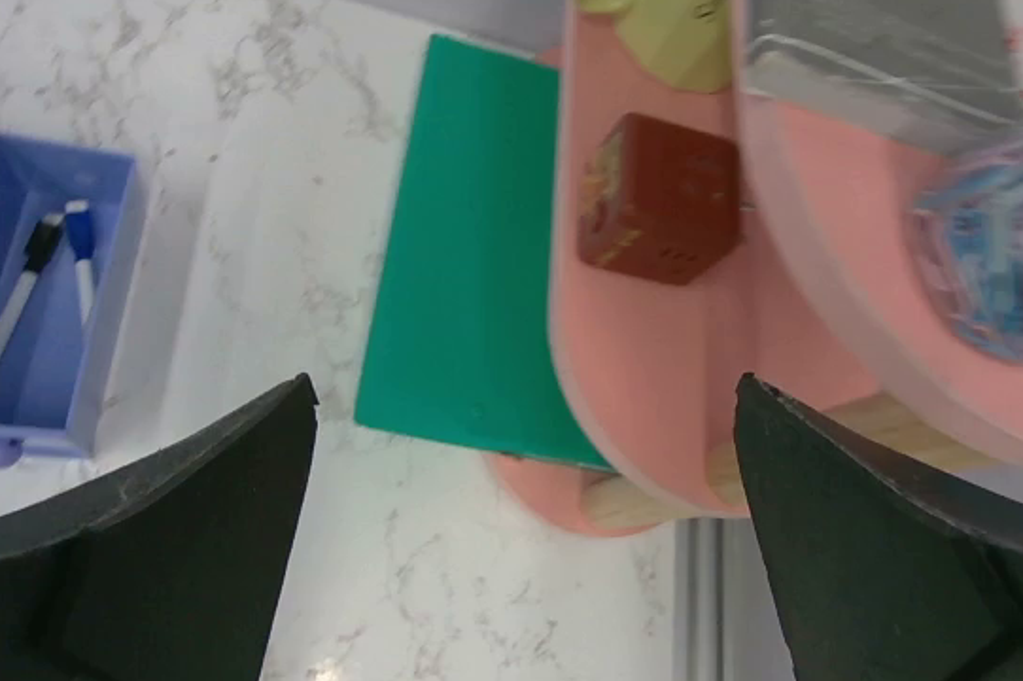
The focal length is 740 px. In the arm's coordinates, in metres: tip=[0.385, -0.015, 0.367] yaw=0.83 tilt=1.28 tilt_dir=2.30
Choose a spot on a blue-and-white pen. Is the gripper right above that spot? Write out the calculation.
Blue-and-white pen: pixel (78, 224)
Where the gripper would land: (357, 538)
Offset right in the picture: about -0.189 m
Offset up in the picture: about 0.181 m
Picture right, in the arm's axes = (cos(yaw), sin(yaw)) = (cos(0.83), sin(0.83)) = (0.675, 0.738)
Picture up, in the arm's axes = (-sin(yaw), cos(yaw)) = (-0.738, 0.675)
Move = offset right * picture right + offset up * picture up = -0.189 * (0.675, 0.738) + 0.181 * (-0.738, 0.675) = (-0.261, -0.017) m
Goal = tip + move = (0.385, -0.015) + (-0.261, -0.017) = (0.124, -0.032) m
Length of the move = sqrt((-0.261)^2 + (-0.017)^2) = 0.262 m
Lined up (within 0.02 m)? 0.262 >= 0.02, so no
